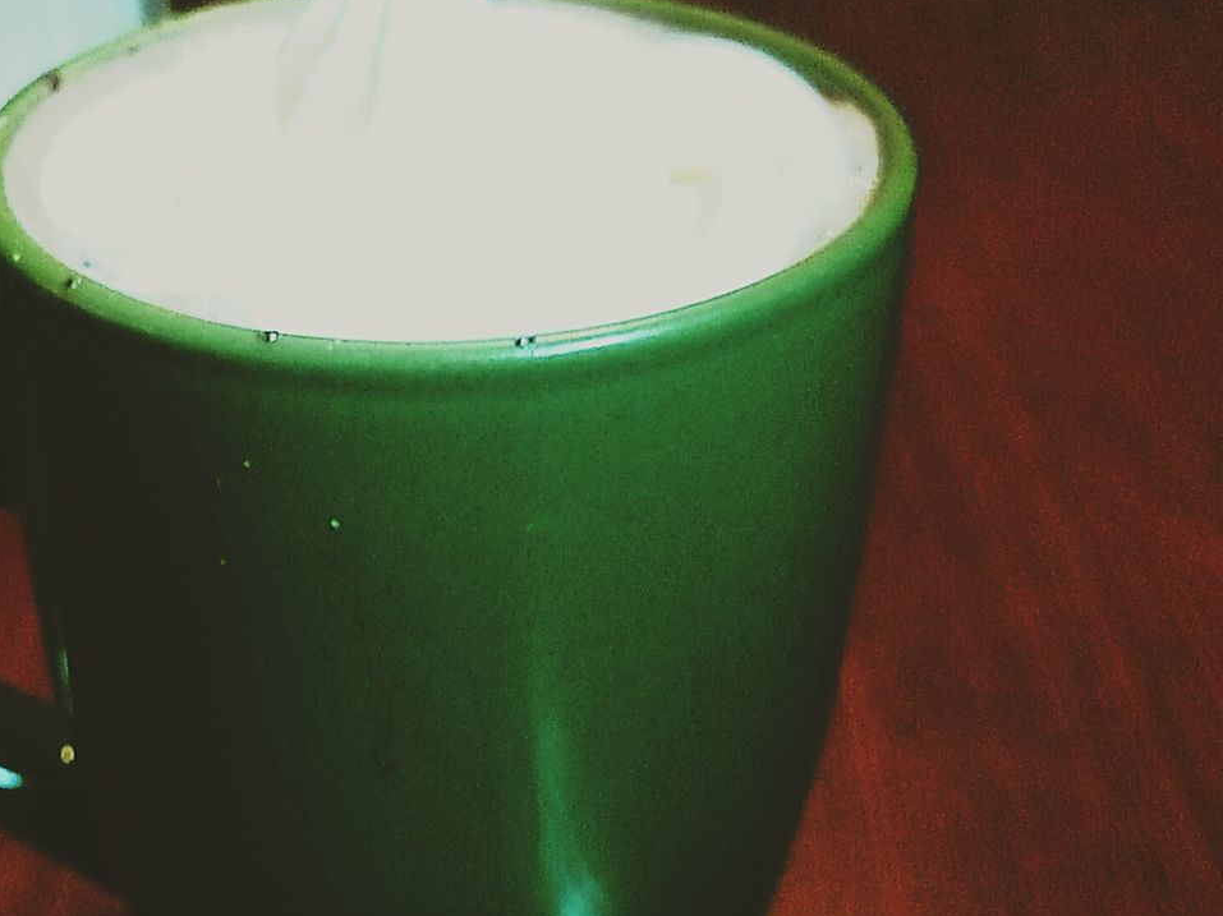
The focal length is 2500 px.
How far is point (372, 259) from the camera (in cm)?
22.6
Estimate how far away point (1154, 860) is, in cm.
29.5
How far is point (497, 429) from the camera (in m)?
0.211
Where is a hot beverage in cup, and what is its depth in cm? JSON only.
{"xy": [436, 162], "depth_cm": 23.9}
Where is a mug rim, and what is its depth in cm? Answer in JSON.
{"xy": [500, 348], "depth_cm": 20.8}
